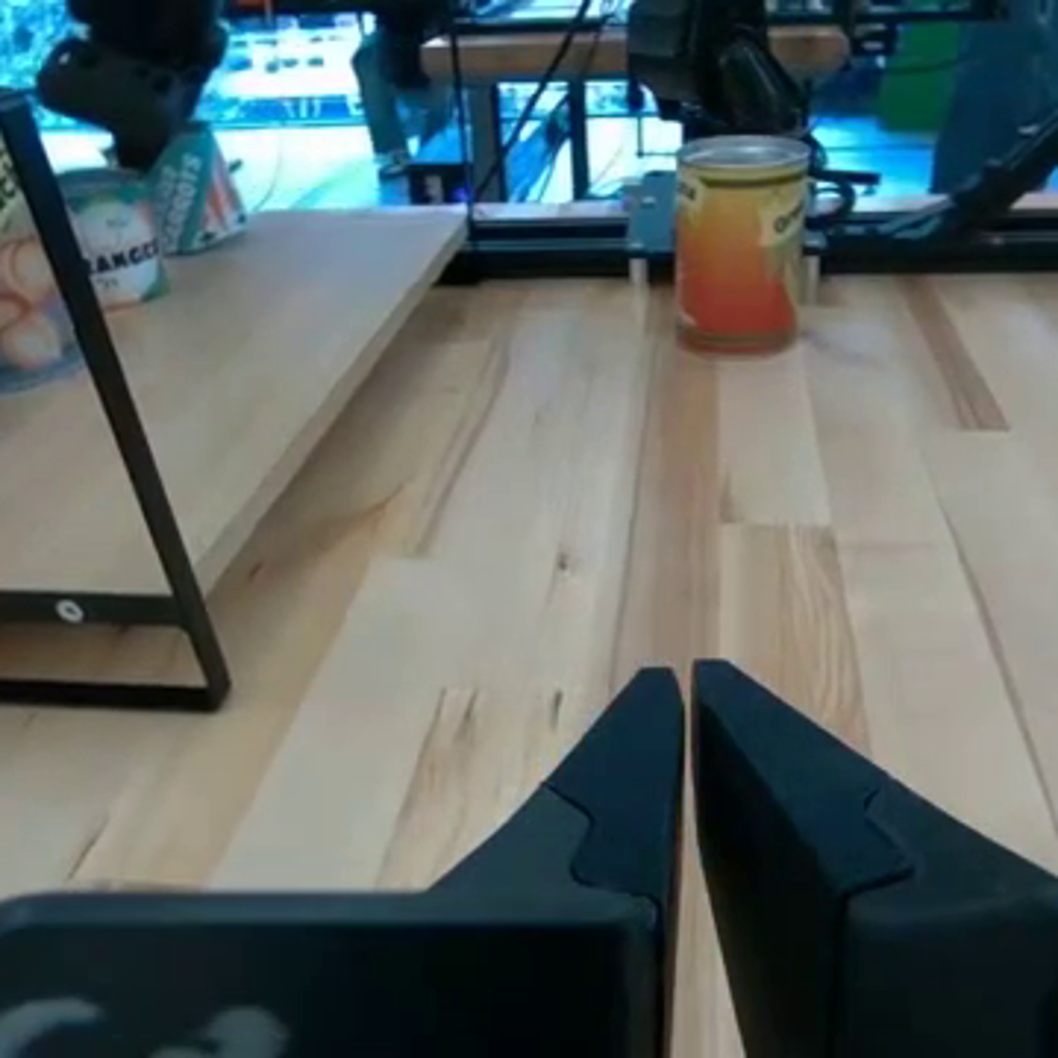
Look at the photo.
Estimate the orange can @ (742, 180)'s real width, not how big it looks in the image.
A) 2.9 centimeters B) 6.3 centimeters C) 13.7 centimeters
B)
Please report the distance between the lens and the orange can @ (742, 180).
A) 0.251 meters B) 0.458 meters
B)
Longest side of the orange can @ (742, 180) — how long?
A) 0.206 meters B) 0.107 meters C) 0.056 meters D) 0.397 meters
B)
